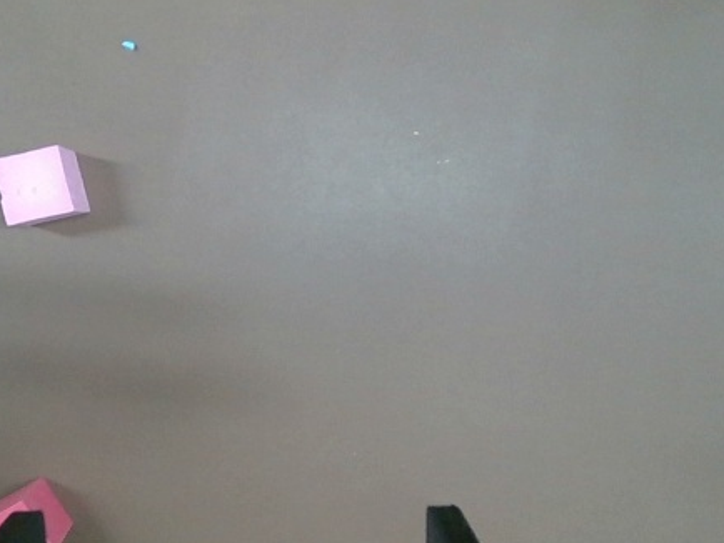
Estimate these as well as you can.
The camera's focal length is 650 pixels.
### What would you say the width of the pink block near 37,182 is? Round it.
0.07 metres

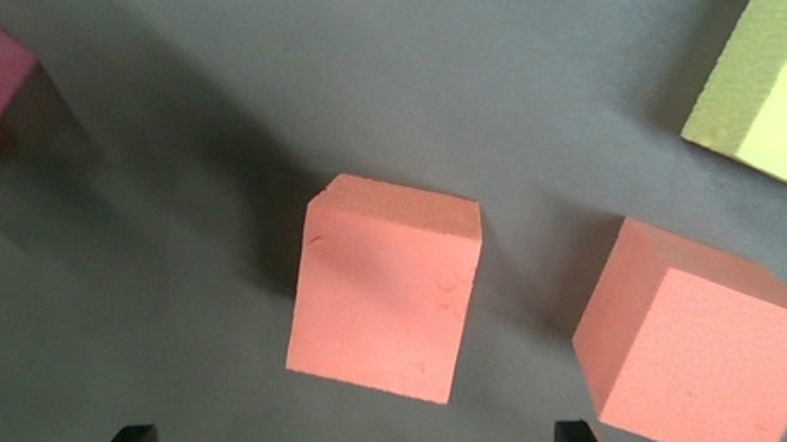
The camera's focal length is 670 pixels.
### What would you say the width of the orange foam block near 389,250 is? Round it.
0.06 metres

